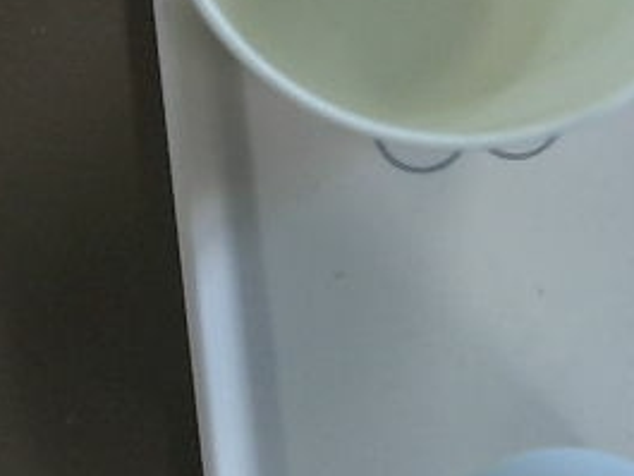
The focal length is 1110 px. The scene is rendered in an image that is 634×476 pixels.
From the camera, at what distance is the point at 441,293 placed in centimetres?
22.0

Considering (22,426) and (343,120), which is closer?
(343,120)

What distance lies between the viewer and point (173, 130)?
0.697 ft

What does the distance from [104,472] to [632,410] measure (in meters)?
0.104

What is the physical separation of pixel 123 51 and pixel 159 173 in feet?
0.081

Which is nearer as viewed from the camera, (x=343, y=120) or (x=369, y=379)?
(x=343, y=120)

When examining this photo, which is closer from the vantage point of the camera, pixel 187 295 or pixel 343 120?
pixel 343 120

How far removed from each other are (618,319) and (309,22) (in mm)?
85

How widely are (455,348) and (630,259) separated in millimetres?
40

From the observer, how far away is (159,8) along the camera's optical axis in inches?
8.34

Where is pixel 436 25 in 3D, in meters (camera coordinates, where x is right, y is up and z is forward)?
(0.023, 0.042, 0.214)

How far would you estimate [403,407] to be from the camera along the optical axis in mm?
220

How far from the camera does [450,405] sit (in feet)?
0.723

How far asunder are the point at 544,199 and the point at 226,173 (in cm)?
6.4

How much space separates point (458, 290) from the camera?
220 mm

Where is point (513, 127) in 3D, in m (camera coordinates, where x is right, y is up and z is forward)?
(0.025, 0.014, 0.140)

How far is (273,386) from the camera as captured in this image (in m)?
0.217

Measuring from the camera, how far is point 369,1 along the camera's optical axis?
0.214m

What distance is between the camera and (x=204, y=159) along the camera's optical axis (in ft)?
0.697

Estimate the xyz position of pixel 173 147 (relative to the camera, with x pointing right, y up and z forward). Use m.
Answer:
(-0.027, 0.017, 0.213)

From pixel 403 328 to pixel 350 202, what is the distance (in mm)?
27
